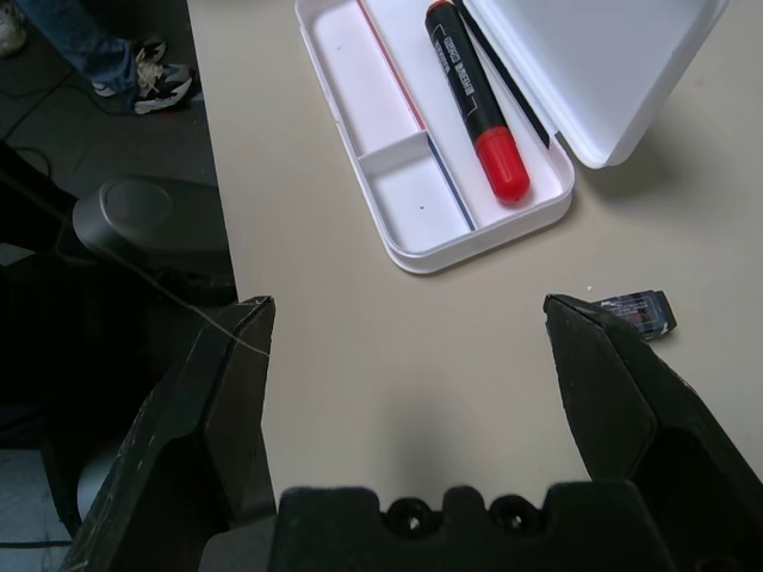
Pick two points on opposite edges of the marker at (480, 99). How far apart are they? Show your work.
Actual size ≈ 1.7 cm
Edges: (460, 108), (494, 94)
Apparent size = √((494 - 460)² + (108 - 94)²) = 37 px
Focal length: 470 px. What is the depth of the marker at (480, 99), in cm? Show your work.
Depth = focal length × actual size / apparent size = 470 × 1.7 / 37 = 21.6 cm
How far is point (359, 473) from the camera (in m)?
0.18
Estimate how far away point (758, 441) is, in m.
0.16
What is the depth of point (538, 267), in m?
0.20
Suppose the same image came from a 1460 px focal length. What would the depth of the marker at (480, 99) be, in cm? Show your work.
Depth = focal length × actual size / apparent size = 1460 × 1.7 / 37 = 67.1 cm
